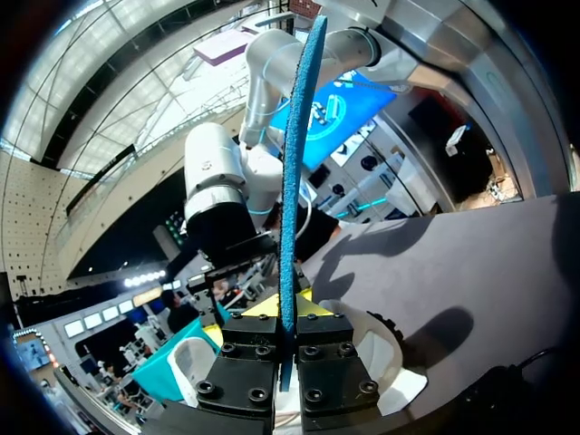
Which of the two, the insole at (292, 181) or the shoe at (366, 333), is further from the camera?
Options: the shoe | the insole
the shoe
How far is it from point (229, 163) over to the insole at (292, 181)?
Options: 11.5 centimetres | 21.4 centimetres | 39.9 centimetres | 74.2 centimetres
21.4 centimetres
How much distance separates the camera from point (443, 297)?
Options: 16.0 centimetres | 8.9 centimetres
16.0 centimetres
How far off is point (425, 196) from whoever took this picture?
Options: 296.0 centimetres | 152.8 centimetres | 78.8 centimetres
152.8 centimetres
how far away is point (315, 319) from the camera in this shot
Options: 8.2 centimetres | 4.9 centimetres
8.2 centimetres
